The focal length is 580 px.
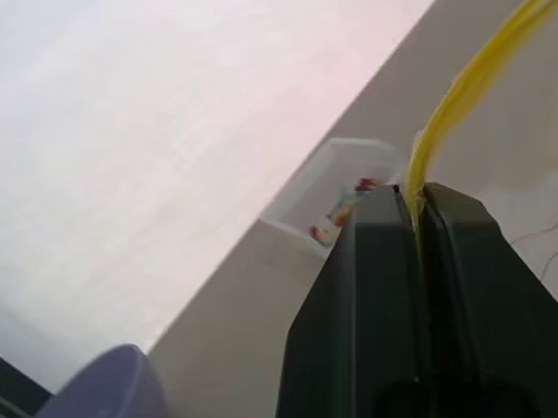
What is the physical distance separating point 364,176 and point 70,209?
444 mm

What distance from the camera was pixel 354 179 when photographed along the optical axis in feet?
1.707

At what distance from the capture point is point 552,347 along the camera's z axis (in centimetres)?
6.1

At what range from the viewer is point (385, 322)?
0.214 ft

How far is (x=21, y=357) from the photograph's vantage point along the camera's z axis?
2.591 ft

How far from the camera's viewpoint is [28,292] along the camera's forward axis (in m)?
0.782

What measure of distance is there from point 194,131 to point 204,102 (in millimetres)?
45

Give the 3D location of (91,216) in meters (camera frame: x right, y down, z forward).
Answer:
(-0.244, 0.008, 0.798)

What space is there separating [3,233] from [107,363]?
293 millimetres

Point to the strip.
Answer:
[500,51]

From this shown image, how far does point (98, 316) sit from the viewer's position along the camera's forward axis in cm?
81.2

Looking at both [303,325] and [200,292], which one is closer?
[303,325]

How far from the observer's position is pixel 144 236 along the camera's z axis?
0.824m

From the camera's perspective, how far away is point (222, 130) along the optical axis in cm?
85.4

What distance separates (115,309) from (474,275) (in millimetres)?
798

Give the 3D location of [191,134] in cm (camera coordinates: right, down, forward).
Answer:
(-12.2, -10.7, 83.7)
